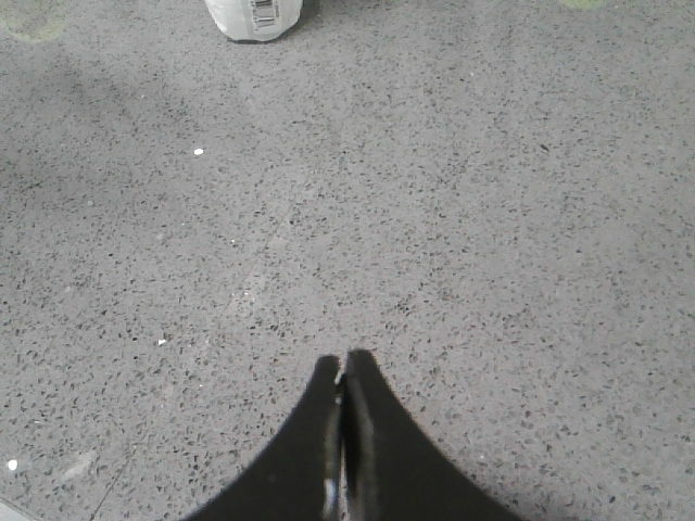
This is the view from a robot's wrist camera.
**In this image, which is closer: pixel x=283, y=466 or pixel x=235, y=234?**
pixel x=283, y=466

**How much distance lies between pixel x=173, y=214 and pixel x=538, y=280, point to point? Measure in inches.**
8.1 inches

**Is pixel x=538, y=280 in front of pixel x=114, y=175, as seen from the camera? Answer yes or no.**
yes

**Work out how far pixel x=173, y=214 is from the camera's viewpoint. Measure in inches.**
12.4 inches

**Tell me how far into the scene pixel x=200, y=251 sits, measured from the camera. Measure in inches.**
11.7 inches

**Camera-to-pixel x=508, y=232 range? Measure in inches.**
11.0 inches

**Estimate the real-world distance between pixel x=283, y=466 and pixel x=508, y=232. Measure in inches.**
9.1 inches

